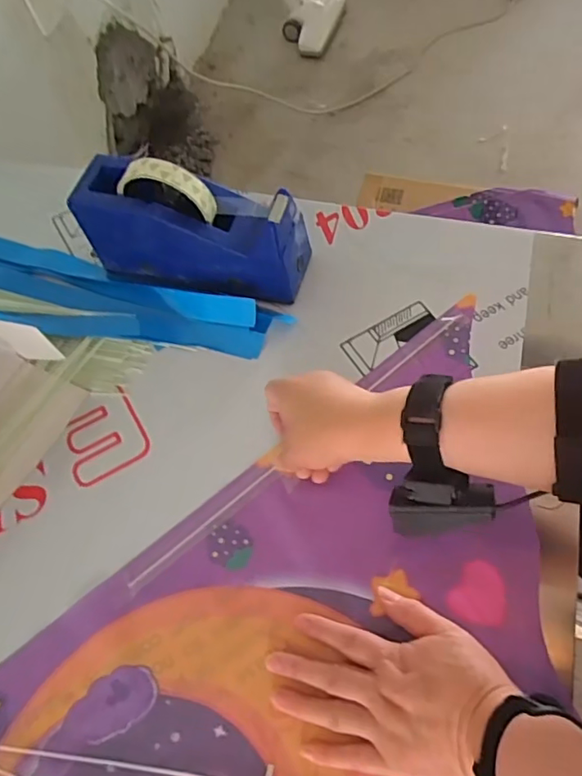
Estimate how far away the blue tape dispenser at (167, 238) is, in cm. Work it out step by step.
Edges: (66, 205), (311, 253)
Physical span: about 23.2 cm
Span in pixels = sqrt((311 - 66)^2 + (253 - 205)^2) = 250 px
Focal length: about 570 px
Distance from the camera = focal length * physical span / span in pixels = 570 * 23.2 / 250 = 52.9 cm
